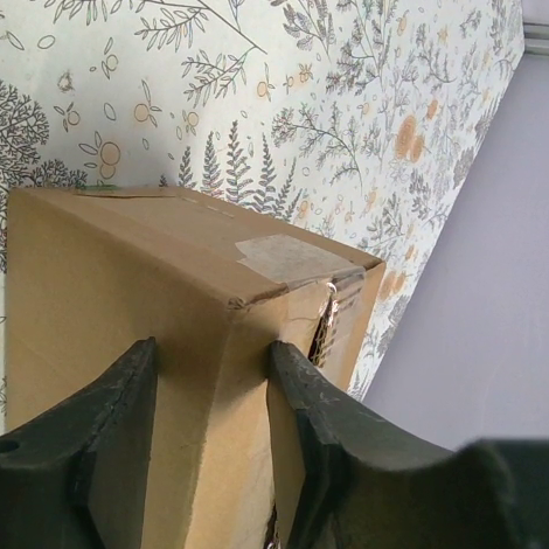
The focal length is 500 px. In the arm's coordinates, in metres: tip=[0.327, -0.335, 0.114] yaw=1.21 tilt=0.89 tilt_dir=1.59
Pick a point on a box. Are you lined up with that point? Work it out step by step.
Box: at (140, 263)
Where the gripper would land if it went straight down: (216, 348)
Offset right in the picture ≈ -0.006 m
Offset up in the picture ≈ 0.022 m
Picture right, in the arm's axes = (cos(yaw), sin(yaw)) = (cos(1.21), sin(1.21)) = (0.353, 0.936)
Picture up, in the arm's axes = (-sin(yaw), cos(yaw)) = (-0.936, 0.353)
Move = offset right × picture right + offset up × picture up = -0.006 × (0.353, 0.936) + 0.022 × (-0.936, 0.353) = (-0.023, 0.002) m
Goal = tip + move = (0.327, -0.335) + (-0.023, 0.002) = (0.304, -0.333) m
Length of the move = √((-0.023)² + 0.002²) = 0.023 m
Lined up (within 0.02 m)? 0.023 ≥ 0.02, so no
